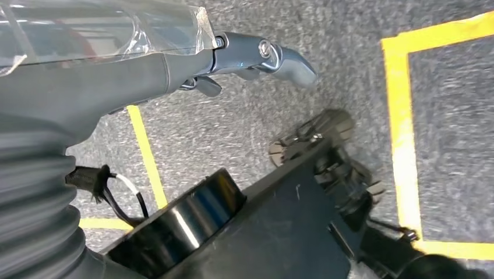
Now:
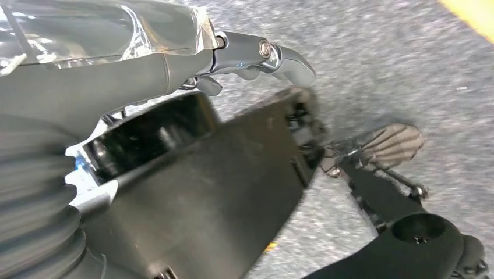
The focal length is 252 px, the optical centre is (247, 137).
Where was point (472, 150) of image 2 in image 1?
[469, 183]
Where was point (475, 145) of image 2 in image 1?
[471, 177]
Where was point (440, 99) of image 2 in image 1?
[428, 137]
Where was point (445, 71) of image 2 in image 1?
[428, 111]
